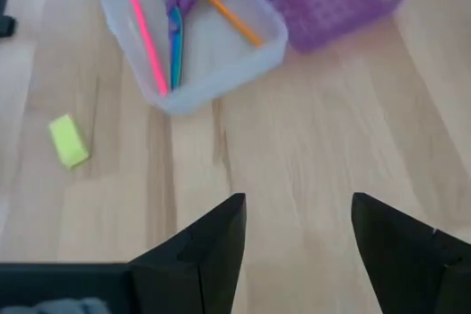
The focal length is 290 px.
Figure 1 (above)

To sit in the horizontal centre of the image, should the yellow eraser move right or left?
right

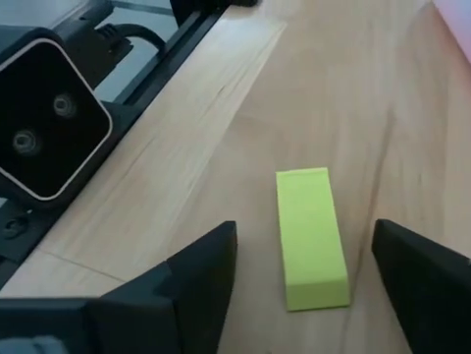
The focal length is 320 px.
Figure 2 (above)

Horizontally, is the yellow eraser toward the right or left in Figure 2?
right

